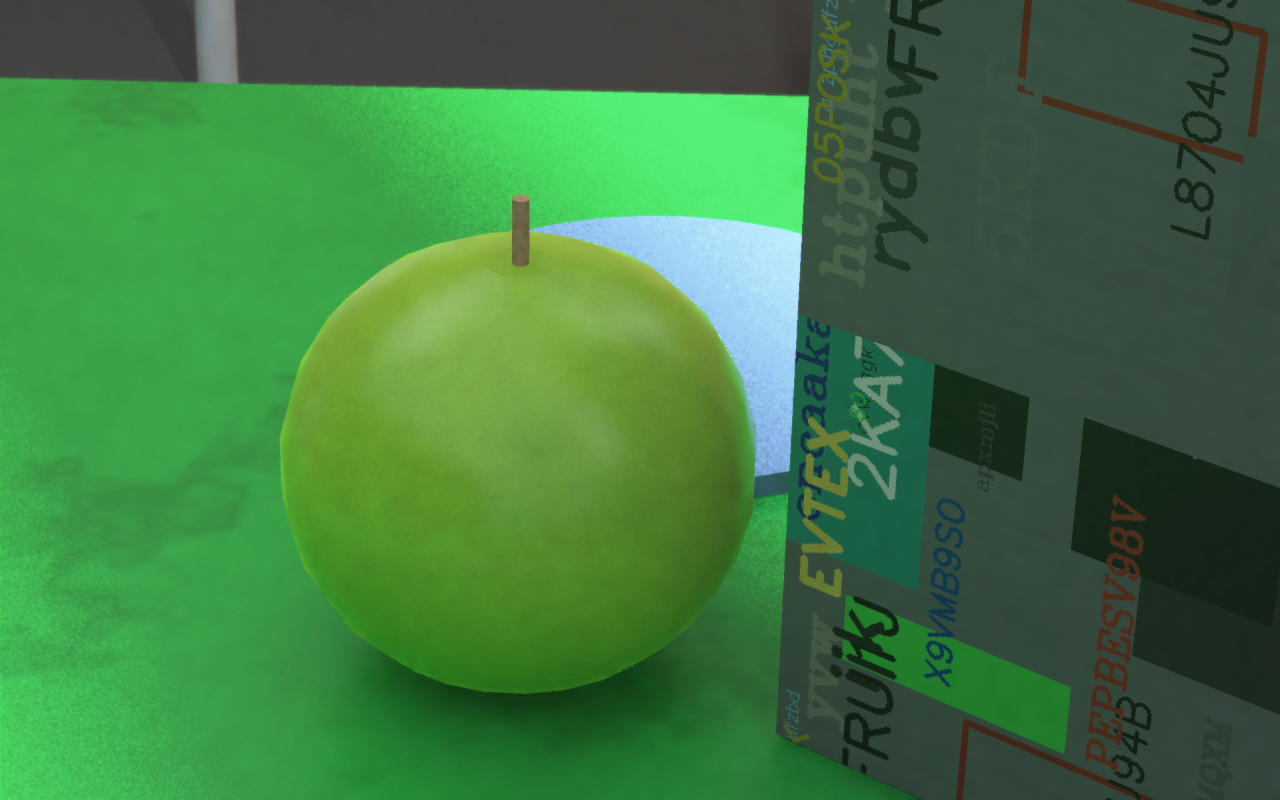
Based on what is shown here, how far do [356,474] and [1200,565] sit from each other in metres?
0.118

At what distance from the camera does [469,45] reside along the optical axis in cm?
235.1

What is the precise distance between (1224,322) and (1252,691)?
5.1 centimetres

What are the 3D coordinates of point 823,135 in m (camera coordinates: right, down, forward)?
(0.024, -0.035, 0.415)

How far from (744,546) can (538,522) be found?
83 mm

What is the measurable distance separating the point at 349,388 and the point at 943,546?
8.6cm

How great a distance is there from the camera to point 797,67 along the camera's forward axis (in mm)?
2328

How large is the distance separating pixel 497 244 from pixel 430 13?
6.467 feet

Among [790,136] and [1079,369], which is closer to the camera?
[1079,369]

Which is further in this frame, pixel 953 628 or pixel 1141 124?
pixel 953 628

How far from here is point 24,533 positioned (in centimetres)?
50.9

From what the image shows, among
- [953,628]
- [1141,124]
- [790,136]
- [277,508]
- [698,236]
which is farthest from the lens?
[790,136]

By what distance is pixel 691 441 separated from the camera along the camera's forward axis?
1.455ft

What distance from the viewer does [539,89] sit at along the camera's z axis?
2.280 meters

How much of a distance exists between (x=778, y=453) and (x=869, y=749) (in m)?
0.089

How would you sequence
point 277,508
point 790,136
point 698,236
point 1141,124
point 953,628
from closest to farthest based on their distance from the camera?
point 1141,124 → point 953,628 → point 277,508 → point 698,236 → point 790,136

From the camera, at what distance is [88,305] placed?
22.88 inches

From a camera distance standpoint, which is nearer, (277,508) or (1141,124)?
(1141,124)

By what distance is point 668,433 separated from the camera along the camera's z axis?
44.1 cm

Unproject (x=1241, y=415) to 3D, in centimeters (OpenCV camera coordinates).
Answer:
(7.4, 0.2, 39.0)

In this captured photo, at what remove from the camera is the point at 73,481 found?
0.524m

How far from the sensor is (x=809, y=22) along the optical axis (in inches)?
94.79

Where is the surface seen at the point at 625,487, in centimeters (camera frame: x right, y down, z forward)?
(-0.2, 1.2, 43.7)
